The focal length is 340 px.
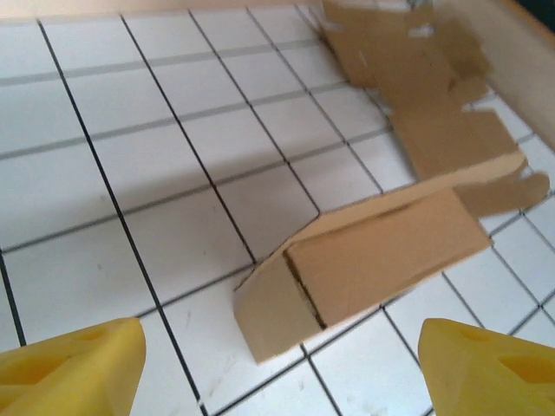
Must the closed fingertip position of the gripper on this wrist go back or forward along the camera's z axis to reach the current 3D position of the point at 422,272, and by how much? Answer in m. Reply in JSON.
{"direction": "forward", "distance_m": 0.115}

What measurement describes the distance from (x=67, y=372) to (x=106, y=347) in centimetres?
1.1

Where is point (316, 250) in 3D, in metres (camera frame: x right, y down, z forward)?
(0.023, 0.023, 0.196)

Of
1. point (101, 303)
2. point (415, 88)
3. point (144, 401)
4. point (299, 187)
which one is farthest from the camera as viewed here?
point (415, 88)

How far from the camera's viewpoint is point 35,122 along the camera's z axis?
35.8 cm

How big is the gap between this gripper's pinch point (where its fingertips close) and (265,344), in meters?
0.18

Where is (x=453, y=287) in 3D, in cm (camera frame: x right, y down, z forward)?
(20.9, 9.1, 39.9)

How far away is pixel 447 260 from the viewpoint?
21.9cm

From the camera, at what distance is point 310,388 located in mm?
302

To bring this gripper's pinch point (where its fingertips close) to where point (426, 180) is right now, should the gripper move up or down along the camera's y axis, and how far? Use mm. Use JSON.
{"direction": "up", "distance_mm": 51}

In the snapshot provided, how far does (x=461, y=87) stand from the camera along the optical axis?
0.60 m

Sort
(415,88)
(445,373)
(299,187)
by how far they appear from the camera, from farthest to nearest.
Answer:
(415,88)
(299,187)
(445,373)

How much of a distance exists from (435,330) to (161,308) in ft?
0.87

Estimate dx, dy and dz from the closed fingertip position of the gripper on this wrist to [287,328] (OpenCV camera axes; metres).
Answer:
(0.006, 0.040, 0.123)

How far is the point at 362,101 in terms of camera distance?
1.725ft

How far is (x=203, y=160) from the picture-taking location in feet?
1.28

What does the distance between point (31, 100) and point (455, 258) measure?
1.436 ft

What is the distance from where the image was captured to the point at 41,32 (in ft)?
1.38

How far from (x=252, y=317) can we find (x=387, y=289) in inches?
4.72

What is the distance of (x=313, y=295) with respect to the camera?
18.3cm

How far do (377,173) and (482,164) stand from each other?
25.1 cm

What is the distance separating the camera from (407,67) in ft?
2.00

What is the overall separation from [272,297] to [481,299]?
30.6cm

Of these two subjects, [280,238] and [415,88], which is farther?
[415,88]

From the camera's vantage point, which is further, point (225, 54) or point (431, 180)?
point (225, 54)

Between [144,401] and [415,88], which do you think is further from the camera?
[415,88]

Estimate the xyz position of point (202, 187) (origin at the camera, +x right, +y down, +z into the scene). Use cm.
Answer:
(-8.0, -2.4, 37.4)
